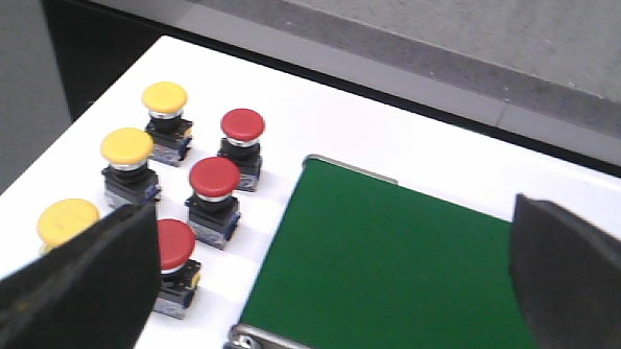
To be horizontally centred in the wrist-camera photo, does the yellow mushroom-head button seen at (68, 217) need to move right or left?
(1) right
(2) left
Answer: 1
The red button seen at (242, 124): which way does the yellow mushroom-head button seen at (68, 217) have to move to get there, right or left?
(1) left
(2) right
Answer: 2
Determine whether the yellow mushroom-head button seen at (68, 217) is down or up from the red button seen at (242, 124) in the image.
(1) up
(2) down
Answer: 2
